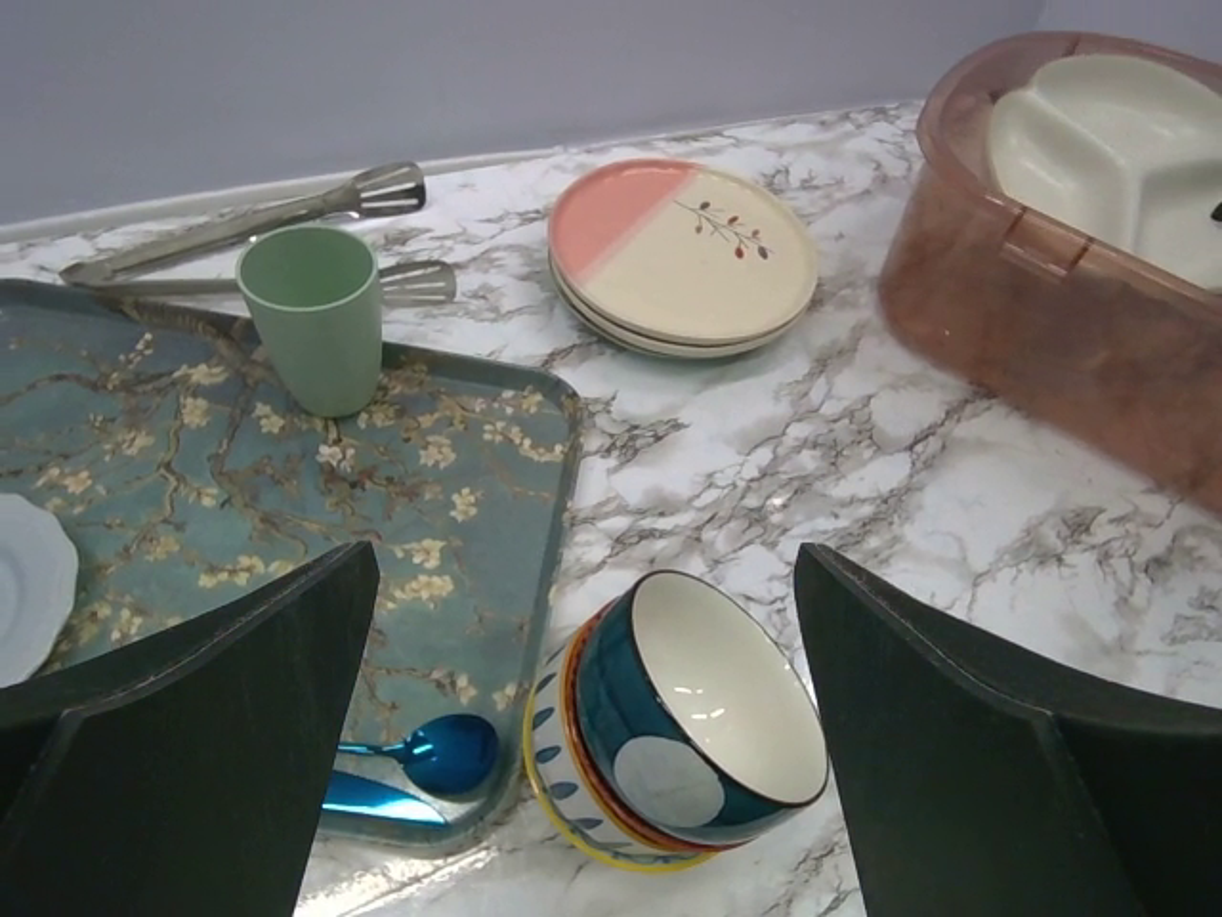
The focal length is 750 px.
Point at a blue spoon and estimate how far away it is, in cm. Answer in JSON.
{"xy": [447, 755], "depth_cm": 36.6}
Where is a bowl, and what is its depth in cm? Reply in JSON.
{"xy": [697, 717], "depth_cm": 28.3}
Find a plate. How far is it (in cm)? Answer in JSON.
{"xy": [680, 253], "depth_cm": 57.3}
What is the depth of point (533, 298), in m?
0.59
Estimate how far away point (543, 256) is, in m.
0.62
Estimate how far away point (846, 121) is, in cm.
79.4
